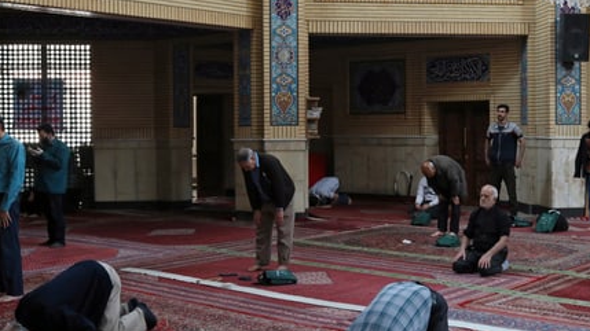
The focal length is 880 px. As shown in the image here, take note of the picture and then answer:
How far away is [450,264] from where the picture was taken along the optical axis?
275 inches

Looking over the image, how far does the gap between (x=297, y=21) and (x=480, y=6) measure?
2.24 metres

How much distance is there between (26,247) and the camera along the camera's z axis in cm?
833

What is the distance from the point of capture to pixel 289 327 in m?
4.82

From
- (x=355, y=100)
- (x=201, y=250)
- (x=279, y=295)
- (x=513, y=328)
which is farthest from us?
(x=355, y=100)

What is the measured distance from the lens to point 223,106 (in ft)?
45.4

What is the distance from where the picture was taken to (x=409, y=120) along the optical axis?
41.1 feet

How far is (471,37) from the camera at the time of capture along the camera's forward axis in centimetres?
1132

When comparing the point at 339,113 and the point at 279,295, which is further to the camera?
the point at 339,113

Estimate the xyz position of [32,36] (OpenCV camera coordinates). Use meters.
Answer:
(-3.49, -1.72, 11.91)

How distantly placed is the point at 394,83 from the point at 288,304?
7.66 metres

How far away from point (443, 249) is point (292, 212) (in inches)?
75.1

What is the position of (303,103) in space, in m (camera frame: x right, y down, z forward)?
(0.10, -0.72, 10.17)

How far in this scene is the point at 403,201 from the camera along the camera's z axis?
12593 mm

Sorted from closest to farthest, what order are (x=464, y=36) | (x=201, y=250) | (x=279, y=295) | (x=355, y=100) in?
(x=279, y=295)
(x=201, y=250)
(x=464, y=36)
(x=355, y=100)

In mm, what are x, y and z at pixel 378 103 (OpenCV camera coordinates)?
(1242, -915, 12936)

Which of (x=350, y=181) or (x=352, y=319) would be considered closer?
(x=352, y=319)

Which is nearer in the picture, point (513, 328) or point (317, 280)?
point (513, 328)

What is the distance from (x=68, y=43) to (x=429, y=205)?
5.41 metres

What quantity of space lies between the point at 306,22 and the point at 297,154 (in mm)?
1541

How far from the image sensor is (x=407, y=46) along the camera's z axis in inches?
488

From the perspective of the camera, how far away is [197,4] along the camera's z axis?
945 cm

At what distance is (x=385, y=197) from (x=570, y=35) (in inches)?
160
